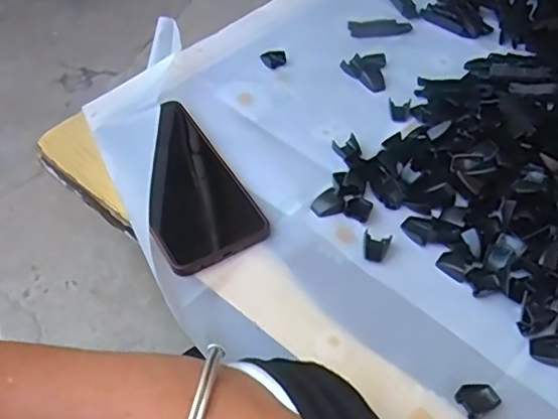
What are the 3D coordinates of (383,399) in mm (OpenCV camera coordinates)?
(63, 115, 359)

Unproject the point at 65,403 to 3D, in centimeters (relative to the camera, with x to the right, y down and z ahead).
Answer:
(-9.3, 8.5, 26.0)

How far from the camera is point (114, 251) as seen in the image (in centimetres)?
96.6

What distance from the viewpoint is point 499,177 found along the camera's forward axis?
0.450m

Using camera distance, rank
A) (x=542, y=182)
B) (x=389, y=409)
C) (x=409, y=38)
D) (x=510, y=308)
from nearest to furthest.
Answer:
1. (x=389, y=409)
2. (x=510, y=308)
3. (x=542, y=182)
4. (x=409, y=38)

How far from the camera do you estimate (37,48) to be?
4.202 feet

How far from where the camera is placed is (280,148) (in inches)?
19.35

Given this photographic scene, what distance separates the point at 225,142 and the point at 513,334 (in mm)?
262

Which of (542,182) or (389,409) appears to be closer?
(389,409)

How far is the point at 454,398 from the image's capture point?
35.8 centimetres

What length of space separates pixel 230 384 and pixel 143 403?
0.040 m

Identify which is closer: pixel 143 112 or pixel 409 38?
pixel 143 112

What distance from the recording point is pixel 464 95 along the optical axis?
1.690 ft

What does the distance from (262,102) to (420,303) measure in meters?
0.231

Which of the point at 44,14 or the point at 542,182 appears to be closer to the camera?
the point at 542,182

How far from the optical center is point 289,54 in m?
0.577

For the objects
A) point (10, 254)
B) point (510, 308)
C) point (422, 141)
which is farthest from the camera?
point (10, 254)

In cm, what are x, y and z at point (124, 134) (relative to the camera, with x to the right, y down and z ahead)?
(-12.3, -6.0, 47.4)

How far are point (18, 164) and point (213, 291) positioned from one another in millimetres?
821

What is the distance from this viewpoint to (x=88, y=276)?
3.131 feet

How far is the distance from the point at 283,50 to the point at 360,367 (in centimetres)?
32.6

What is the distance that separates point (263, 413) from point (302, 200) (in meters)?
0.214

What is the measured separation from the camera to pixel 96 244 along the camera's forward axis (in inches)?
38.57
